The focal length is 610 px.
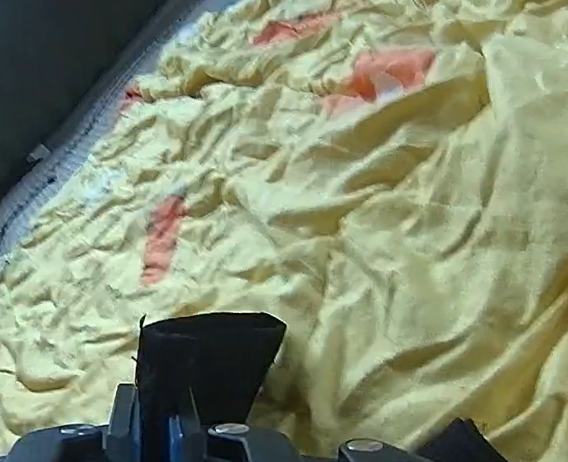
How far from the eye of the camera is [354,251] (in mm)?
253

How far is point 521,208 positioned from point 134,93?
69.8 centimetres

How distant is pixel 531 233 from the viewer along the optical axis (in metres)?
0.188

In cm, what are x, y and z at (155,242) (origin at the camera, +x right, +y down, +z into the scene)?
(-9.2, 0.8, 43.4)

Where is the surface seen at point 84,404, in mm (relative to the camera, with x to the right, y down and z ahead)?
(-117, 104, 342)

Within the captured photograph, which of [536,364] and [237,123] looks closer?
[536,364]

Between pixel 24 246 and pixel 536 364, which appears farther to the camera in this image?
pixel 24 246

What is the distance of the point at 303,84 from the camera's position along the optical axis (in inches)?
17.03

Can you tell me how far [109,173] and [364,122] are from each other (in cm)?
41.5

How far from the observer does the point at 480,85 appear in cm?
25.8

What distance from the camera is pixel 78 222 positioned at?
0.600 metres

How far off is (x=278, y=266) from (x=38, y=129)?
1268 millimetres

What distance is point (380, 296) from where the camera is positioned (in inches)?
9.16

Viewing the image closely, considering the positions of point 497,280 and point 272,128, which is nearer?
point 497,280

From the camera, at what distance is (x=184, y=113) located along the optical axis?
51.6 cm

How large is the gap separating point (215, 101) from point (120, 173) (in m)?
0.167

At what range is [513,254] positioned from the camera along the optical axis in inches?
7.68
